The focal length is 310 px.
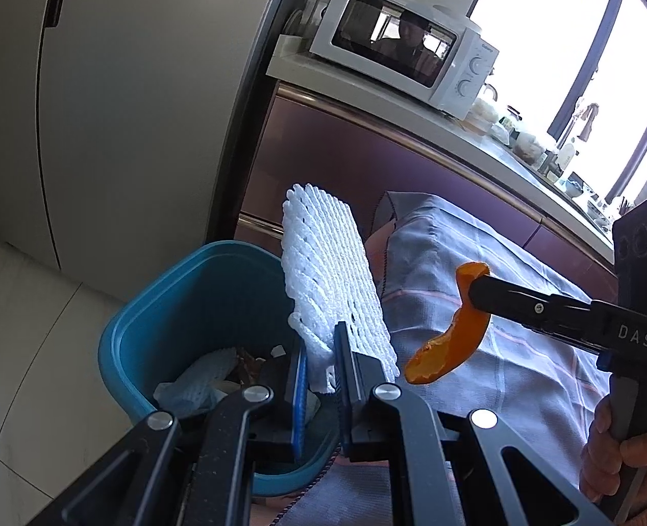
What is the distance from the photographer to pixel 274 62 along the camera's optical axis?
489mm

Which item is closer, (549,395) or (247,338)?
(549,395)

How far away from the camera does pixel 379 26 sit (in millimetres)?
591

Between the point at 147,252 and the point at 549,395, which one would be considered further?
the point at 147,252

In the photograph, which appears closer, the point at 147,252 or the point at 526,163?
the point at 147,252

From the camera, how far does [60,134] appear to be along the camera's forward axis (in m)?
0.476

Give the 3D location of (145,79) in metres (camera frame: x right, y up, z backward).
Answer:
(-0.316, 0.323, -0.424)

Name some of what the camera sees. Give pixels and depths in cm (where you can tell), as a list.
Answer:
- blue trash bin [193,290]: 28.9 cm
- white foam fruit net [333,290]
- peel [448,341]: 15.7 cm
- white microwave [407,55]: 62.8 cm
- tall fridge [121,91]: 43.3 cm

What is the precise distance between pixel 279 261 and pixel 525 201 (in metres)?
0.662

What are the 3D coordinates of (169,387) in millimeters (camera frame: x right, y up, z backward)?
(-171, -140, -303)

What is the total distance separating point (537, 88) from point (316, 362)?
5.027 ft

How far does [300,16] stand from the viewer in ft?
1.725

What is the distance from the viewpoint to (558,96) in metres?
0.998

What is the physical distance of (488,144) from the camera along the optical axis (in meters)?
0.750

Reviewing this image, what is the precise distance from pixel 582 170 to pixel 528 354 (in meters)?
1.623

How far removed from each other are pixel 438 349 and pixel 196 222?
585 mm

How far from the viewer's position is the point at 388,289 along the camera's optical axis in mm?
303

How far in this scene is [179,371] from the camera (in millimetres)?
339
